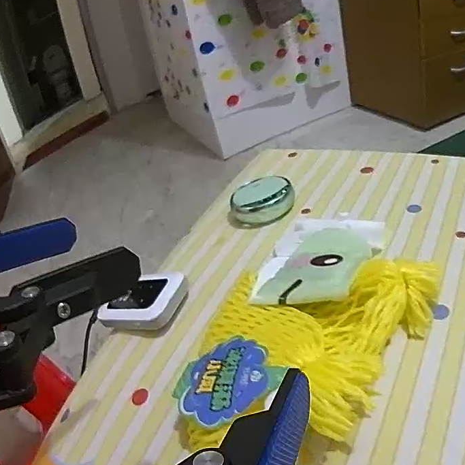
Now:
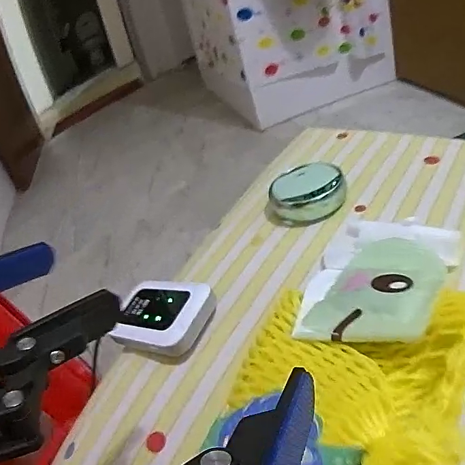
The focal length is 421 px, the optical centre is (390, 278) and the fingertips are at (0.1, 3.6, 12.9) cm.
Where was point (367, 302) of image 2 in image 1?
[306, 274]
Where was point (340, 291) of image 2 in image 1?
[287, 270]
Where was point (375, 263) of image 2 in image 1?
[314, 248]
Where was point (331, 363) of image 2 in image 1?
[278, 318]
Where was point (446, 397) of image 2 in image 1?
[365, 337]
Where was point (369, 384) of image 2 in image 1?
[304, 328]
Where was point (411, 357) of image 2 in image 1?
[341, 314]
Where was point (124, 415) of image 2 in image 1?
[110, 384]
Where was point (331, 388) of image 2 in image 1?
[276, 332]
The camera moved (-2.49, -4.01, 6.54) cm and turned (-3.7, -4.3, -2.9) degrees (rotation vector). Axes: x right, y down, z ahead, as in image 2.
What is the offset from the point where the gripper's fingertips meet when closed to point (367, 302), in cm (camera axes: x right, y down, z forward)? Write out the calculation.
Match in image 1: (306, 274)
Lens distortion: small
Corrected for the turn = (306, 274) rotated by (3.7, 4.3, 2.9) degrees = (339, 244)
Shift in y = 244 − 302 = -58 px
Pixels from centre = 244 − 278 = -34 px
Depth = (focal length × move down − pixels from centre × move ahead) ÷ shift = (421 × (-4.01) − (-34) × 6.54) ÷ (-58) = (-1688.21 − (-222.36)) ÷ (-58) = -1465.85 ÷ (-58) = 25.3 cm
Right of the camera = (x − centre x) × depth ÷ focal length = (367 − 390) × 25.3 ÷ 421 = -1.4 cm
Down from the camera = (y − centre y) × depth ÷ focal length = (302 − 278) × 25.3 ÷ 421 = 1.4 cm
Offset = (right, down, depth) − fingertips = (-1.4, 1.4, 25.3) − (0.1, 3.6, 12.9) = (-1.5, -2.2, 12.4) cm
Between the fingers? no
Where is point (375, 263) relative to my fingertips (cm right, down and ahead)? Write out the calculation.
Match in image 1: (314, 248)
Lens distortion: small
Corrected for the turn = (314, 248) rotated by (3.7, 4.3, 2.9) degrees = (348, 218)
Shift in y = 218 − 263 = -45 px
Pixels from centre = 218 − 278 = -60 px
Depth = (focal length × move down − pixels from centre × move ahead) ÷ shift = (421 × (-4.01) − (-60) × 6.54) ÷ (-45) = (-1688.21 − (-392.4)) ÷ (-45) = -1295.81 ÷ (-45) = 28.8 cm
Right of the camera = (x − centre x) × depth ÷ focal length = (375 − 390) × 28.8 ÷ 421 = -1.0 cm
Down from the camera = (y − centre y) × depth ÷ focal length = (263 − 278) × 28.8 ÷ 421 = -1.0 cm
Offset = (right, down, depth) − fingertips = (-1.0, -1.0, 28.8) − (0.1, 3.6, 12.9) = (-1.1, -4.6, 15.9) cm
Between the fingers? no
